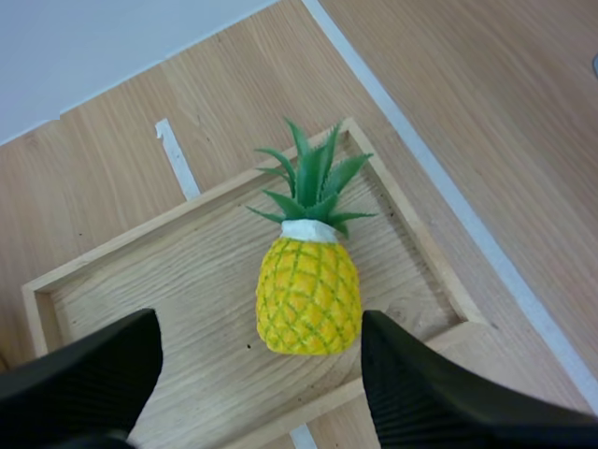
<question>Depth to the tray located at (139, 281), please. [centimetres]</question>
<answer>25.6 centimetres</answer>
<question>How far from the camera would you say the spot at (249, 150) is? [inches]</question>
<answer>11.2 inches</answer>
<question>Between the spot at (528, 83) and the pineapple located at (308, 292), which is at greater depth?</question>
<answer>the spot at (528, 83)</answer>
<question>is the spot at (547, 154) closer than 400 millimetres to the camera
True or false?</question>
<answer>true</answer>
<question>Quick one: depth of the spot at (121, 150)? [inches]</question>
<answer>11.8 inches</answer>
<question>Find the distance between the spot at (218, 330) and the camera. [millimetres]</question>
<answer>239 millimetres</answer>
